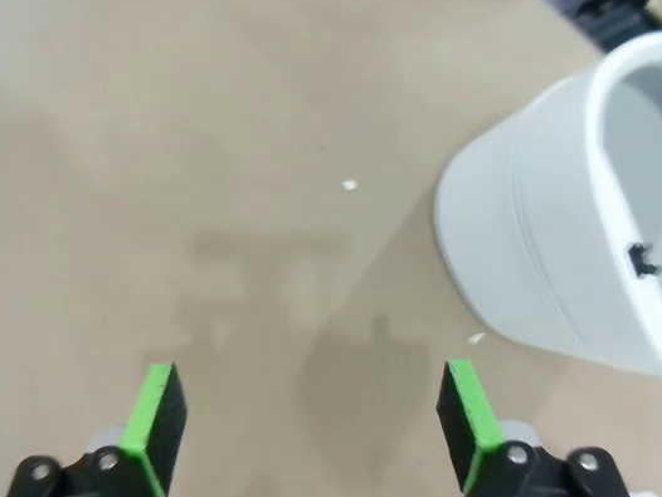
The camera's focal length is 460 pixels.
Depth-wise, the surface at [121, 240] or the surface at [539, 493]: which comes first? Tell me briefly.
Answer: It looks like the surface at [539, 493] is nearer.
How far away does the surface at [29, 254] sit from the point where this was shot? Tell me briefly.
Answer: Estimated at 221 mm.
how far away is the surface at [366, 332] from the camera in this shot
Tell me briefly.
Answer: About 245 mm from the camera.
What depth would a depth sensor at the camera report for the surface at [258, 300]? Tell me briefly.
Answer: Its depth is about 239 mm.
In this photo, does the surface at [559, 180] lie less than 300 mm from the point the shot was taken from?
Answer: yes
